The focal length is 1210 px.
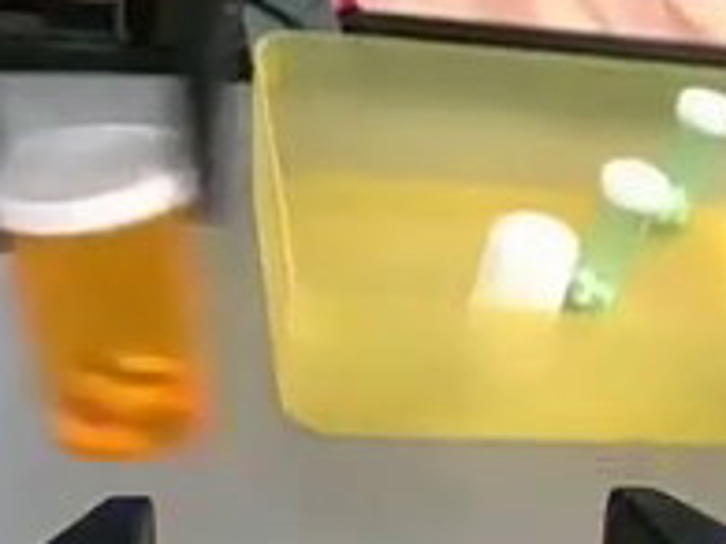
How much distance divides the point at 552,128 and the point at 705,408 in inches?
7.04

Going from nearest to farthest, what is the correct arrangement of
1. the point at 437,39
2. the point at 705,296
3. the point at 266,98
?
the point at 266,98, the point at 705,296, the point at 437,39

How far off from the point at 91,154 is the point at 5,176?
0.02 m

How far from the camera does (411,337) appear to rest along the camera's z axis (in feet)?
1.31

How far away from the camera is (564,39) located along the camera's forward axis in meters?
0.70

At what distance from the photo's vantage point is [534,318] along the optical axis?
40.1 cm

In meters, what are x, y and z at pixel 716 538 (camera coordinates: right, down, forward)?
(0.028, 0.021, 0.096)

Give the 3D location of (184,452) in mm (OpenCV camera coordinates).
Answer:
(-62, 62, 411)

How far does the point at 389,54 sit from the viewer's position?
542mm

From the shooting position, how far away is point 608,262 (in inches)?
19.90

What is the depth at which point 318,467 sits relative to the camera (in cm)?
41.8

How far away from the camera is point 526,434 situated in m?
0.44

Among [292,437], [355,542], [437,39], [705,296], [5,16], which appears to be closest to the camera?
[355,542]

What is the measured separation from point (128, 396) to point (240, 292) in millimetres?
231

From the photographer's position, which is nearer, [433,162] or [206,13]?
[206,13]

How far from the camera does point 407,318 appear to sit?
0.39 m

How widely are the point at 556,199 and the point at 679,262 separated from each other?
0.06 m

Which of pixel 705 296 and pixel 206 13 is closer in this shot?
pixel 206 13

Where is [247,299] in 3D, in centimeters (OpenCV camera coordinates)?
(-4.7, 1.1, 48.5)

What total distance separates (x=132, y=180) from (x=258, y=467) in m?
0.19

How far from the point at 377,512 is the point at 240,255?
0.474ft

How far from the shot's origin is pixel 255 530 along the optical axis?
0.39 metres

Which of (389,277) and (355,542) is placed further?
(389,277)
